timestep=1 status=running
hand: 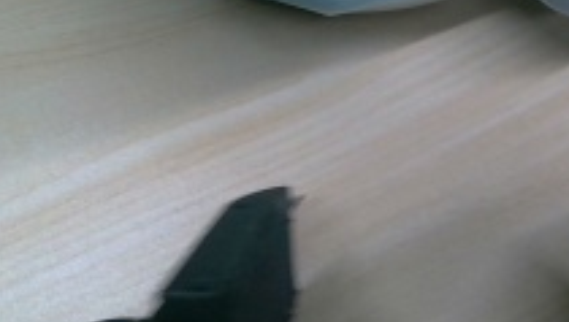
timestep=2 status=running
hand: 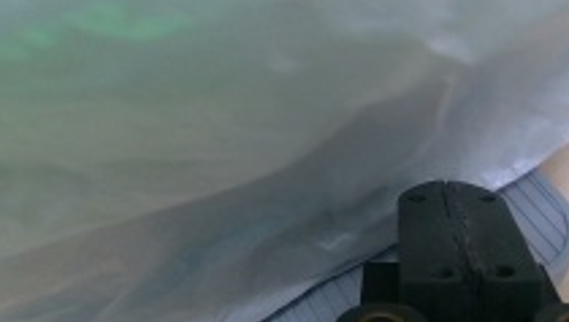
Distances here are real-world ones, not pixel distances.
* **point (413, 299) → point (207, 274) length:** 0.042 metres
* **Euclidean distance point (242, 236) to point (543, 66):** 0.060 metres
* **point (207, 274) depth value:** 0.103 metres
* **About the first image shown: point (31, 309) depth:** 0.115 metres
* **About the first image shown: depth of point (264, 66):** 0.139 metres
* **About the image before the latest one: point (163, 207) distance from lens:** 0.123 metres
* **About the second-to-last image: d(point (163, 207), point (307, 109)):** 0.036 metres
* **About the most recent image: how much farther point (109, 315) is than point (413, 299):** 0.029 metres
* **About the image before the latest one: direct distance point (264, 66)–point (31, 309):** 0.068 metres
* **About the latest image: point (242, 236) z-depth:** 0.102 metres
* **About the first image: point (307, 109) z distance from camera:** 0.130 metres
